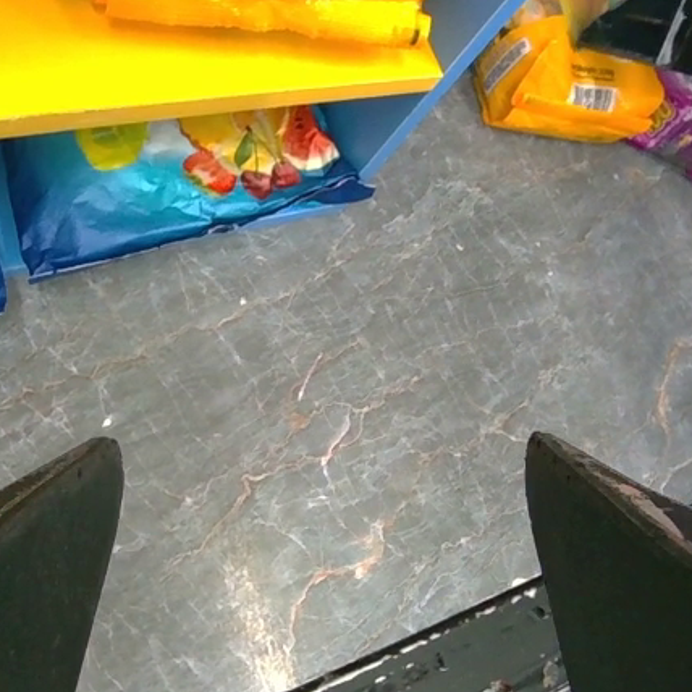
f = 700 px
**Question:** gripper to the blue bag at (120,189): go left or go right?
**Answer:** left

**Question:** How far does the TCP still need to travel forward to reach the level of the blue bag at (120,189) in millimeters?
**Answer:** about 214 mm

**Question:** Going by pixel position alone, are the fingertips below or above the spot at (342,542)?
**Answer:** above

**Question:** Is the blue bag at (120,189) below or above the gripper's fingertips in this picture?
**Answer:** above

